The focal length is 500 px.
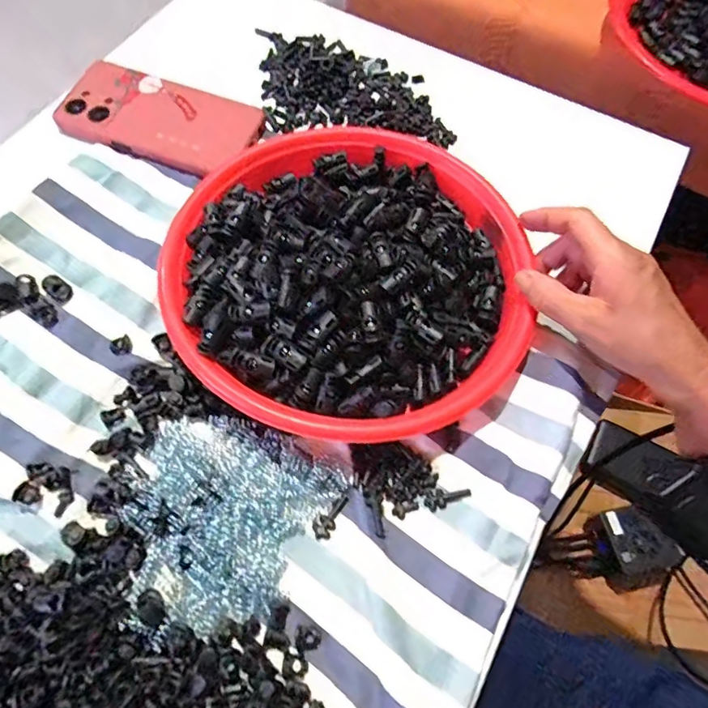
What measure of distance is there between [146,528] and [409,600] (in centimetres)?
16.0

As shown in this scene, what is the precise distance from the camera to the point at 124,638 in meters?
0.269

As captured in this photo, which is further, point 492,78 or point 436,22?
point 436,22

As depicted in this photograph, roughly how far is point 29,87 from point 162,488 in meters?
2.437

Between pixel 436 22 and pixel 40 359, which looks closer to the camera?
pixel 40 359

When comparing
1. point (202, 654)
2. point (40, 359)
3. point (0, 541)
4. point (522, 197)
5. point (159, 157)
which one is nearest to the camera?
point (202, 654)

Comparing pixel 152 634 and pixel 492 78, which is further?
pixel 492 78

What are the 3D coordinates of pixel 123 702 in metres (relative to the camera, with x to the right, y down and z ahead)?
(-0.115, 0.174, 0.251)

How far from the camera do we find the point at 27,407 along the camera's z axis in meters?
0.332

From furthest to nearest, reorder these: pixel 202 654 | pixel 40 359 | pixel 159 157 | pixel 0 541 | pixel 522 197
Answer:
pixel 522 197 > pixel 159 157 > pixel 40 359 > pixel 0 541 > pixel 202 654

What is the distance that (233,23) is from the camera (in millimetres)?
509

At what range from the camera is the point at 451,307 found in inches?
13.52

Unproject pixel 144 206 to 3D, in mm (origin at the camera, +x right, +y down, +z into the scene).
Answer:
(-168, -118, 404)

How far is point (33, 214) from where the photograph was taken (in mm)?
383

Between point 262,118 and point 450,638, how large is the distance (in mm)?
418

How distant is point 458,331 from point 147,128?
30.8cm

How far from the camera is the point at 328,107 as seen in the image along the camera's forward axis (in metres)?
0.454

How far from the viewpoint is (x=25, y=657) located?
0.260 meters

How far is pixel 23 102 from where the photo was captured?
205.9 cm

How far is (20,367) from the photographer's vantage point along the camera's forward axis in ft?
1.126

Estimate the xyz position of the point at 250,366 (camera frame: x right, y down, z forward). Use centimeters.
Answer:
(-6.2, 0.8, 30.2)

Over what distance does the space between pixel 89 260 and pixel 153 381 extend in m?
0.118

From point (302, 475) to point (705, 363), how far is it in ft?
0.805
